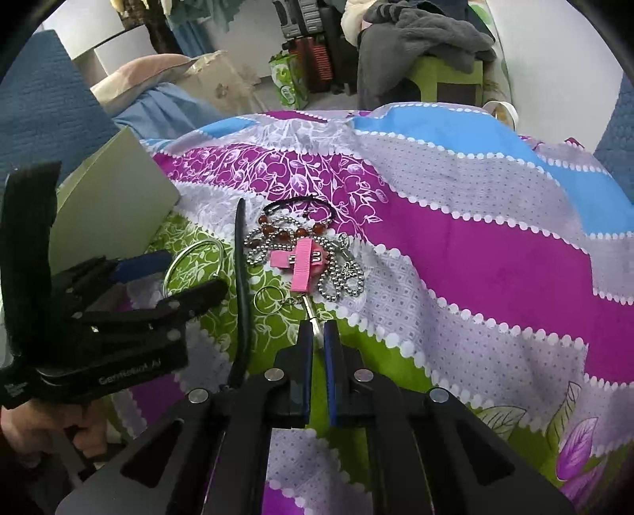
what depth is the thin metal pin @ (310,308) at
146mm
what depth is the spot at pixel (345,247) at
163mm
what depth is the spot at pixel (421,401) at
69mm
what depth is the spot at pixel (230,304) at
157mm
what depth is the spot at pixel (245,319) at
145mm
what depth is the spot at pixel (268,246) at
175mm
